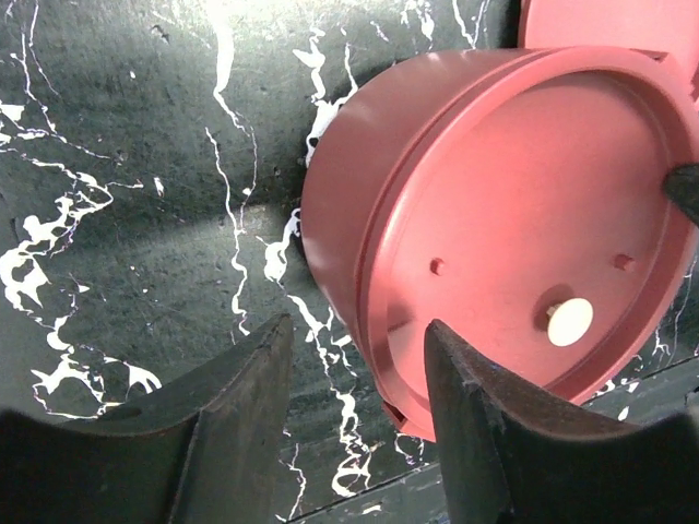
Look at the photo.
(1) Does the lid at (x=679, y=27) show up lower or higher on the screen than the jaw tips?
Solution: Higher.
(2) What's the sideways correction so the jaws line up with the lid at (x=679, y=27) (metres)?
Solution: Right: 0.182 metres.
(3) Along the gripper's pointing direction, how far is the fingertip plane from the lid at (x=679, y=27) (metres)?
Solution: 0.192 metres.
